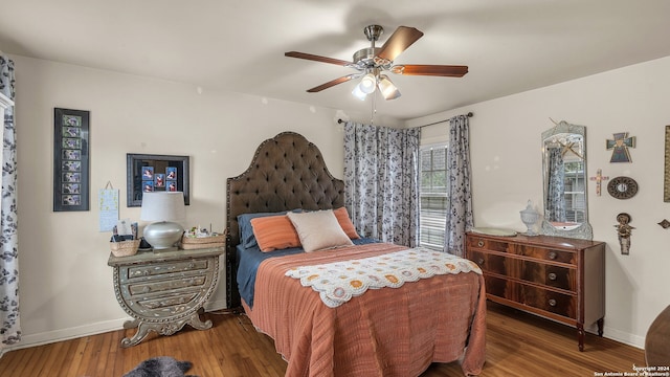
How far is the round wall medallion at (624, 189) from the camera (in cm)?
279.9
